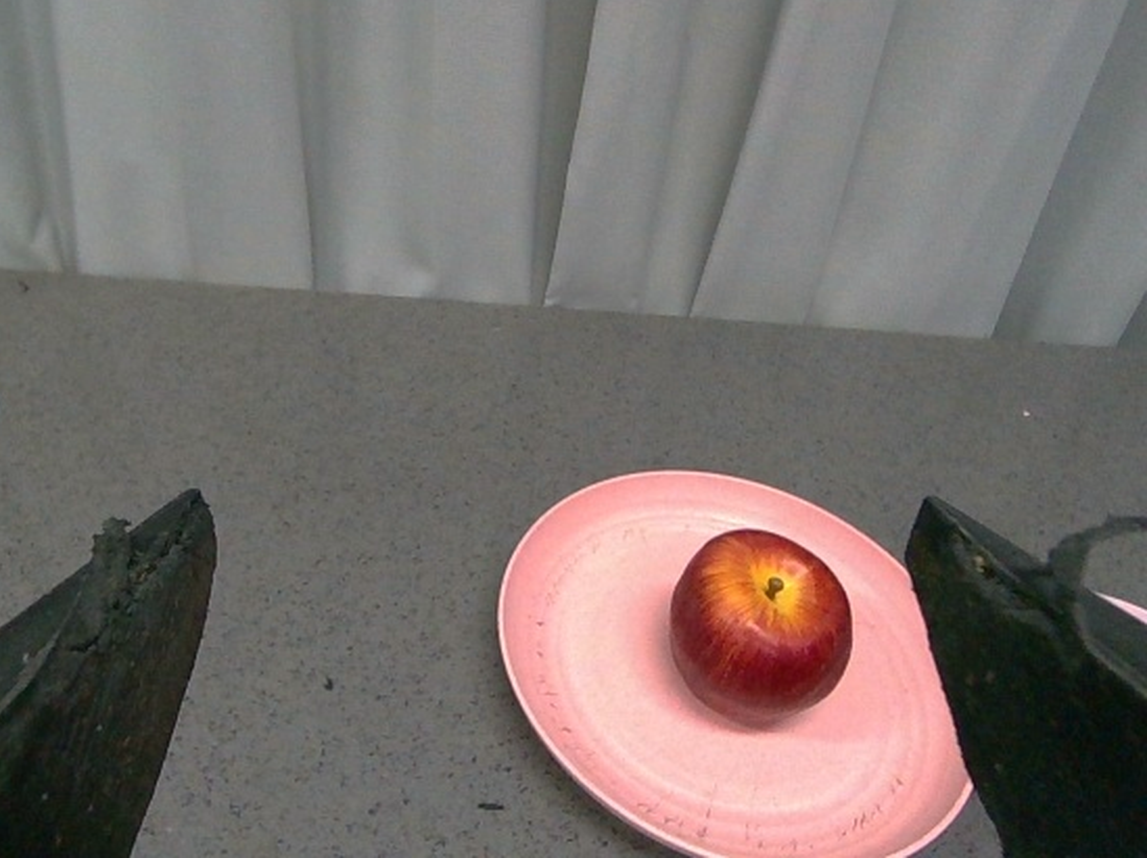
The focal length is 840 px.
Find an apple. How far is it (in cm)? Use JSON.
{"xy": [759, 608], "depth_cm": 36.1}
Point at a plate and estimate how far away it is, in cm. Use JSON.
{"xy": [861, 775], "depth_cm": 36.9}
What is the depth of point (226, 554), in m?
0.466
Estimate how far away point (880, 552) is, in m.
0.453
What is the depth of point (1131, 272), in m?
0.700
